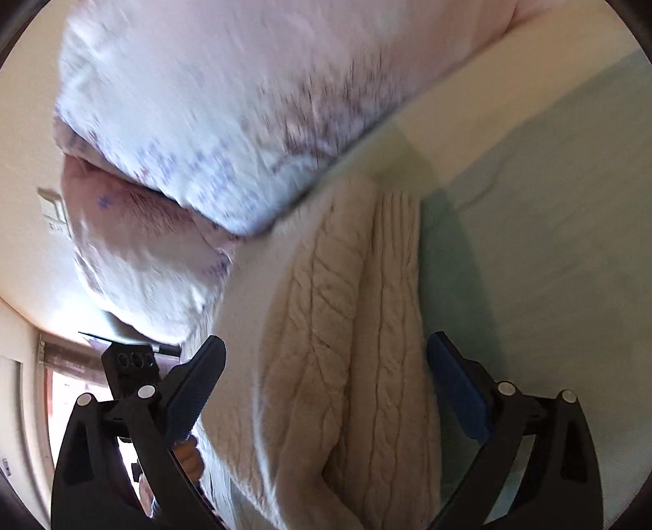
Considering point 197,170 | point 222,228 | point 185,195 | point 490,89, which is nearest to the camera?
point 490,89

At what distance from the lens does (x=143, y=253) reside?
0.300 meters

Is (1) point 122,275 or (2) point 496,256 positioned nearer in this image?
(2) point 496,256

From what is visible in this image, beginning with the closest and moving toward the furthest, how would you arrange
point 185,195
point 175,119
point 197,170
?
point 175,119, point 197,170, point 185,195

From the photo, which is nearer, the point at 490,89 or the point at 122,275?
the point at 490,89

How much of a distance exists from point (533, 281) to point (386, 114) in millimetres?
139

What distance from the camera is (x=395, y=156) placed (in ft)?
0.483

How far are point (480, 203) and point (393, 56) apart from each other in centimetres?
9.9

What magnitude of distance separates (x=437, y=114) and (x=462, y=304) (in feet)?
0.355

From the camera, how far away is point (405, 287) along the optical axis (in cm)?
11.9

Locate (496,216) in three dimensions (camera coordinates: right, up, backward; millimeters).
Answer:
(78, 23, -97)

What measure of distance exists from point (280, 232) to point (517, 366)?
22.6 cm

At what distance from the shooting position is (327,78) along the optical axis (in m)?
0.126

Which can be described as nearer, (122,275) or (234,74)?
(234,74)

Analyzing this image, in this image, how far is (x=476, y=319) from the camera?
99mm

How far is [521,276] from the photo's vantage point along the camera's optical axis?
85 millimetres

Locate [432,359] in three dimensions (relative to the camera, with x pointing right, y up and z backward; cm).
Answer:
(4.6, -4.1, -9.8)

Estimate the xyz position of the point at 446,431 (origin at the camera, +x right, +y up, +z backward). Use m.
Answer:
(0.054, -0.075, -0.088)

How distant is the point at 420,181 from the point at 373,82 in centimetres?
7.1

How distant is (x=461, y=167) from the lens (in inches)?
4.44

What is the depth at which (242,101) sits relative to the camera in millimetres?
138

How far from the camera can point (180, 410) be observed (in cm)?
6.5

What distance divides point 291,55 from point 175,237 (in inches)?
11.21
